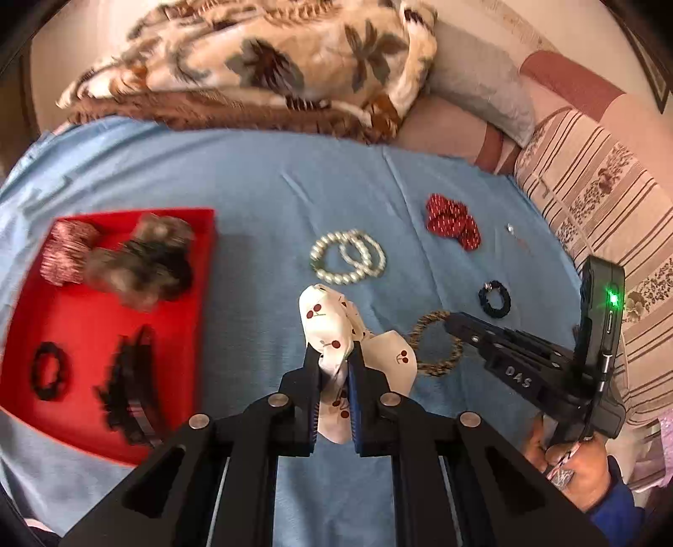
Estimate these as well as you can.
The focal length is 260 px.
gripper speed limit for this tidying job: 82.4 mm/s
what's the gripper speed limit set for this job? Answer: the gripper speed limit is 82.4 mm/s.
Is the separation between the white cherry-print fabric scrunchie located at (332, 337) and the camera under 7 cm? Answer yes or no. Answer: No.
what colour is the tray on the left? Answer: the tray is red.
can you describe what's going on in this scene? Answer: a gripper is reaching over a bed with a blue sheet, where hair ties and beaded loops are spread out. some hair accessories are already sitting in a tray on the left. there's a folded patterned blanket and some cushions at the back, and a hand is holding another gripper device on the right.
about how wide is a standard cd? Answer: about 12 cm across
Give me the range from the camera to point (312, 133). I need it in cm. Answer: 45.3
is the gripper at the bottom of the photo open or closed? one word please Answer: closed
